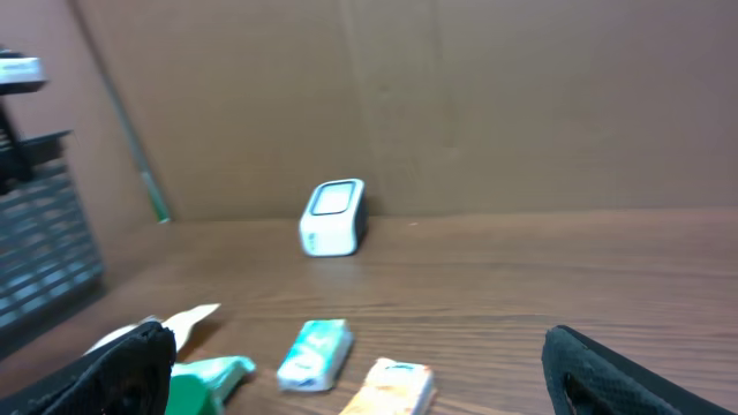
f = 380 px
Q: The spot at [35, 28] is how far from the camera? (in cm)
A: 80.9
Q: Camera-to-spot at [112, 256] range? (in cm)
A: 83.6
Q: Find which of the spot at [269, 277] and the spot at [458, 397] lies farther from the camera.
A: spot at [269, 277]
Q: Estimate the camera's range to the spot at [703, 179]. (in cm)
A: 48.2
